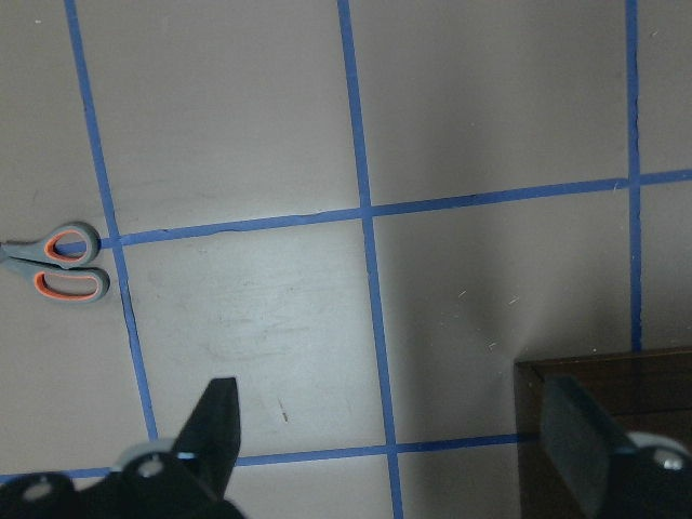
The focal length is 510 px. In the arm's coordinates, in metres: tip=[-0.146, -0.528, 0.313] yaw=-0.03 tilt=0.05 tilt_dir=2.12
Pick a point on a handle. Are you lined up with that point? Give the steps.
Handle: at (41, 251)
Spot straight below the gripper: (384, 244)
Error right in the image ~ -0.318 m
Error up in the image ~ -0.003 m
Image right, in the arm's axes = (cos(yaw), sin(yaw)) = (cos(-0.03), sin(-0.03)) = (1.000, -0.030)
Image up, in the arm's axes = (-sin(yaw), cos(yaw)) = (0.030, 1.000)
Move = error right * image right + error up * image up = -0.318 * (1.000, -0.030) + (-0.003) * (0.030, 1.000) = (-0.318, 0.007) m
Target = tip + move = (-0.146, -0.528) + (-0.318, 0.007) = (-0.464, -0.521) m
Length of the move = sqrt((-0.318)**2 + 0.007**2) = 0.318 m
Lined up (within 0.02 m)? 0.318 >= 0.02, so no
